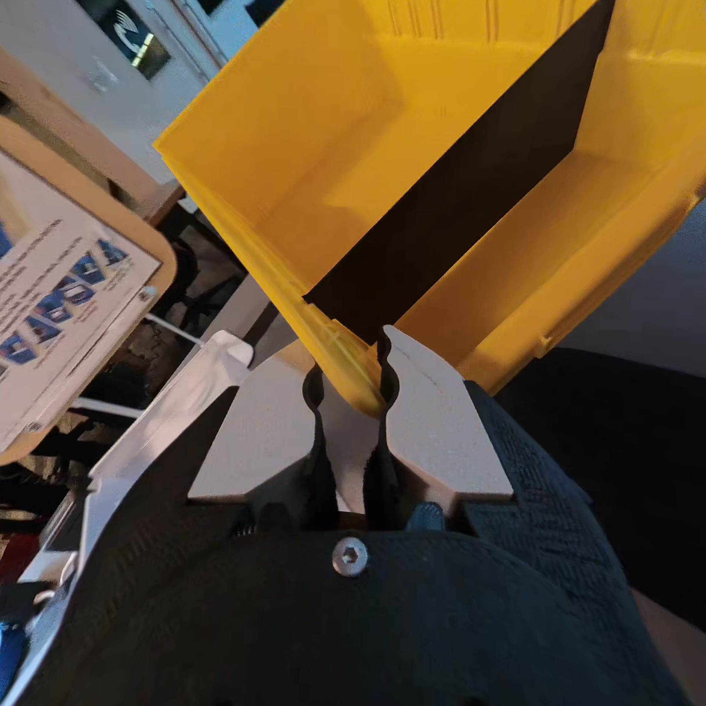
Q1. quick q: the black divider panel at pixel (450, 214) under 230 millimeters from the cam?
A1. yes

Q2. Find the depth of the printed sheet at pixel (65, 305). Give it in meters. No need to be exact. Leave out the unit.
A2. 0.34

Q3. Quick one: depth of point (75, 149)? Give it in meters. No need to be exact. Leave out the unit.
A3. 4.19

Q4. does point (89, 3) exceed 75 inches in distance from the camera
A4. yes

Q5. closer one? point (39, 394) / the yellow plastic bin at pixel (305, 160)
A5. yellow plastic bin at pixel (305, 160)

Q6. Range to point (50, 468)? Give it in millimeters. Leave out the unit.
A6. 1740

